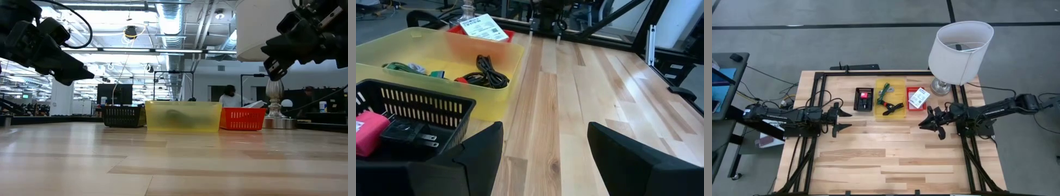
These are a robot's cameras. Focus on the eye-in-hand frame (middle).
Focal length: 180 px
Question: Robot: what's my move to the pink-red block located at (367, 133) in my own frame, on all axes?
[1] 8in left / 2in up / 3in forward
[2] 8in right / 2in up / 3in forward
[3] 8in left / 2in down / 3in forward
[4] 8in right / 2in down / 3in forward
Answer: 3

